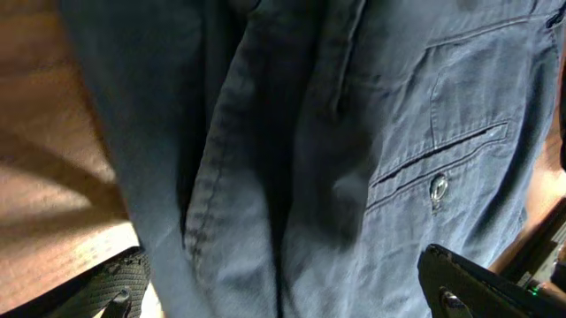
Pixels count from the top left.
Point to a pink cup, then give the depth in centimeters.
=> No pink cup in view, so I can't say.
What's the range from the camera to the cloth at (354,132)? Tell me briefly.
=> Approximately 11.3 cm.
